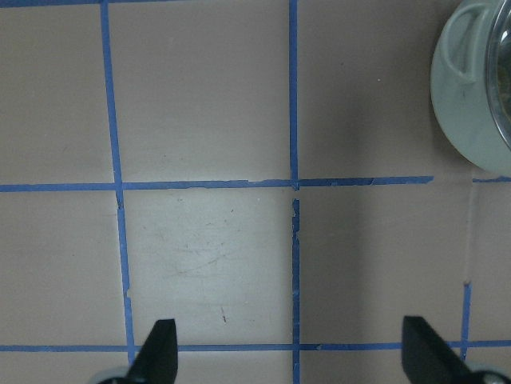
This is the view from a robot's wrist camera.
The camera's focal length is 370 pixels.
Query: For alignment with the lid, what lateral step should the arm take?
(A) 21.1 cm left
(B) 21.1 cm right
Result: (B)
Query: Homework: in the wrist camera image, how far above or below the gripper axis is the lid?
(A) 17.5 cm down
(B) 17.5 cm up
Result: (B)
